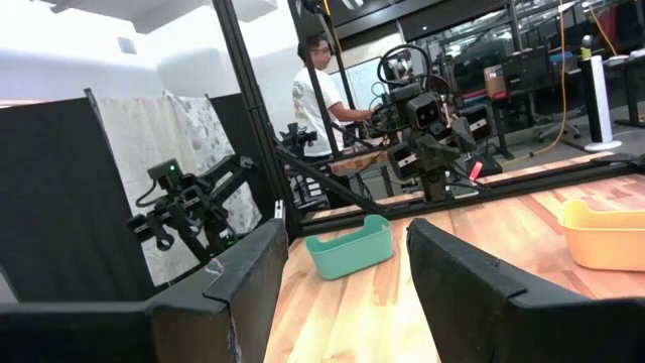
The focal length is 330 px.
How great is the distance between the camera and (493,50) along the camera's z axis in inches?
156.84

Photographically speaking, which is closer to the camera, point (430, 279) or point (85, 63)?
point (430, 279)

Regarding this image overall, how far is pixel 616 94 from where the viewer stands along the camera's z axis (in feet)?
12.016

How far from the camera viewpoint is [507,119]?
392.0 cm

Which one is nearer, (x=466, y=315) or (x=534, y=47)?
(x=466, y=315)

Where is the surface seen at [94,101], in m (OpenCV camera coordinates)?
(-1.697, -0.580, 2.423)

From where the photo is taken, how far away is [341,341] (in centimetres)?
40.9

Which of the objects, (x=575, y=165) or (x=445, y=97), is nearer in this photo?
(x=445, y=97)

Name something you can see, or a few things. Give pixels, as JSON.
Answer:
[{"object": "person", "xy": [305, 100]}]

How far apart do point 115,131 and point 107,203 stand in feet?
1.889

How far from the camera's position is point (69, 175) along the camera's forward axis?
213.8 centimetres

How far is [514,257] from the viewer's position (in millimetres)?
472

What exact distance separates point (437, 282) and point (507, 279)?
21 millimetres

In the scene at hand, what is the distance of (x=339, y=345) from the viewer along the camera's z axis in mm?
401

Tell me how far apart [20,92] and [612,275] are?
10.952ft

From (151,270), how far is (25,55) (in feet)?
6.241

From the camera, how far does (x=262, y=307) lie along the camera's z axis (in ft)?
0.258

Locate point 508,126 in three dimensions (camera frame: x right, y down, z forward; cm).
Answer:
(225.4, -63.3, 392.3)
